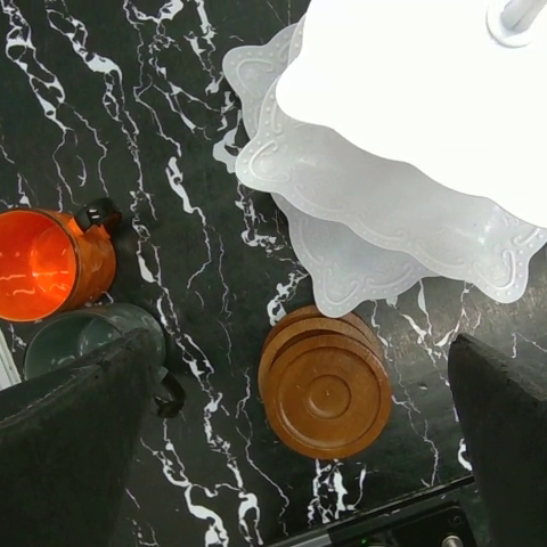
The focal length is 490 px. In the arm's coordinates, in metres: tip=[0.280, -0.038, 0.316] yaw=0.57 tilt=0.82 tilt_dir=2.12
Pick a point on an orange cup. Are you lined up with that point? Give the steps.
Orange cup: at (40, 256)
Going straight down, the gripper lands at: (299, 280)
Error right in the picture ≈ -0.233 m
Error up in the picture ≈ 0.021 m
Picture right, in the arm's axes = (cos(yaw), sin(yaw)) = (cos(0.57), sin(0.57)) = (0.842, 0.540)
Picture up, in the arm's axes = (-sin(yaw), cos(yaw)) = (-0.540, 0.842)
Move = error right × picture right + error up × picture up = -0.233 × (0.842, 0.540) + 0.021 × (-0.540, 0.842) = (-0.208, -0.108) m
New position = tip + move = (0.280, -0.038) + (-0.208, -0.108) = (0.072, -0.146) m
Length of the move = √((-0.208)² + (-0.108)²) = 0.234 m
Lined up (within 0.02 m)? 0.234 ≥ 0.02, so no
